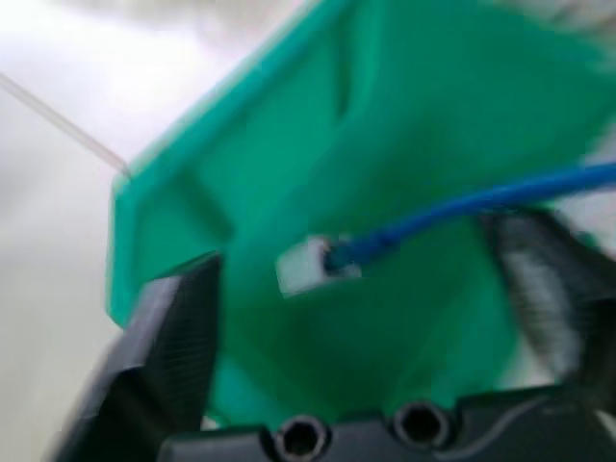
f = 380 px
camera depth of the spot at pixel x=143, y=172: 13.9 centimeters.
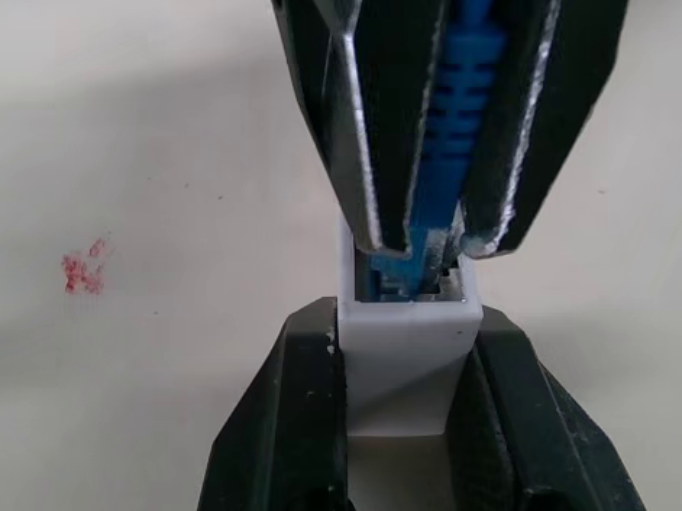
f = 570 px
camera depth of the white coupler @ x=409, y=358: 7.7 centimeters.
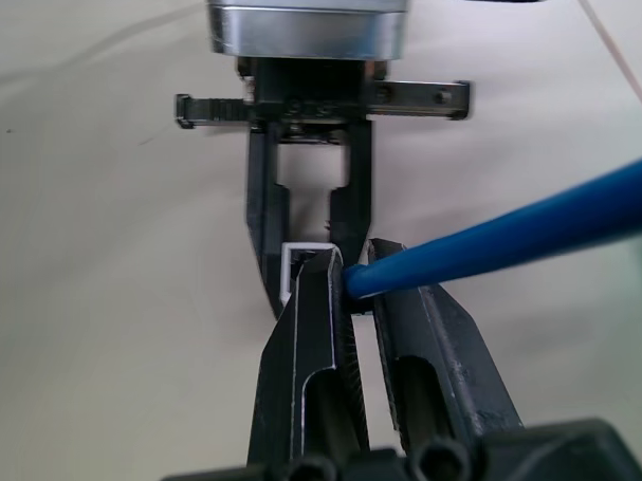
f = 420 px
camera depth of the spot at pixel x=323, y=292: 8.0 centimeters.
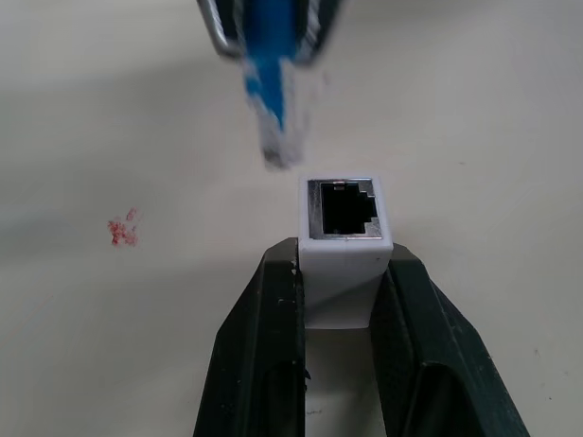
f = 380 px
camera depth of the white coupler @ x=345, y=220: 8.3 centimeters.
